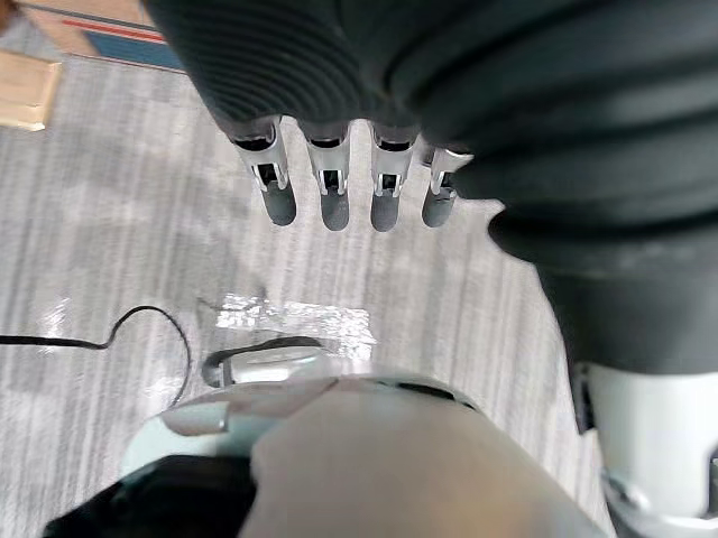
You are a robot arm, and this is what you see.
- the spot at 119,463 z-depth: 52.2 centimetres.
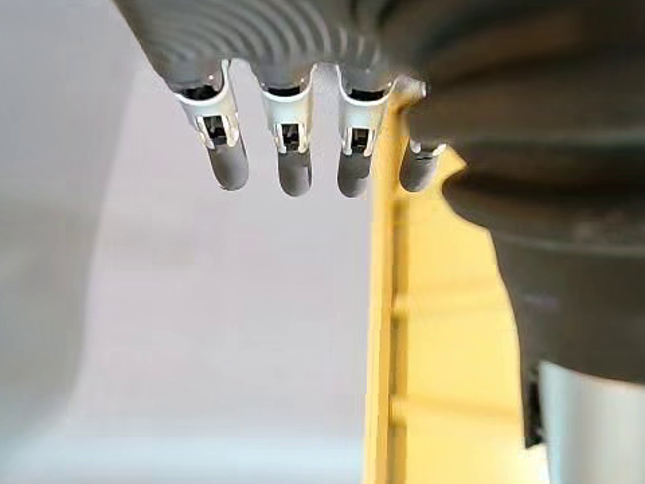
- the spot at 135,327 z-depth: 67.0 centimetres.
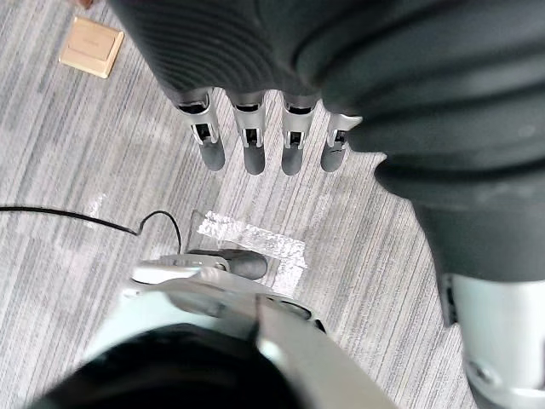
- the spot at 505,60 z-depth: 4.1 centimetres.
